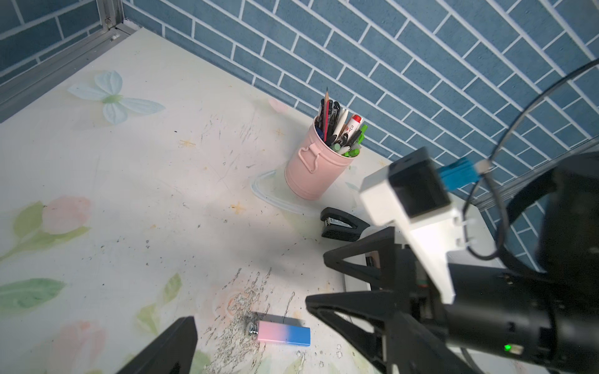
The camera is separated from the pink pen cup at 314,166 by 34.3 cm.
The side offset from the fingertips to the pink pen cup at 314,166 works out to 3.6 cm to the right.
